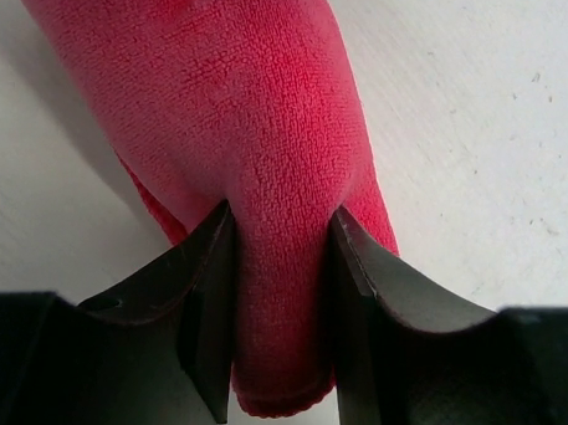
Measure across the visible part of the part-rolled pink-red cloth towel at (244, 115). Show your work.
True size ≈ 7.4 cm
Edges: (132, 177), (347, 60)
Size in pixels = √((347 − 132)² + (177 − 60)²) = 245 px
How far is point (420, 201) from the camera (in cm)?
22.6
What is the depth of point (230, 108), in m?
0.126
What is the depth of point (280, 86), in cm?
12.6
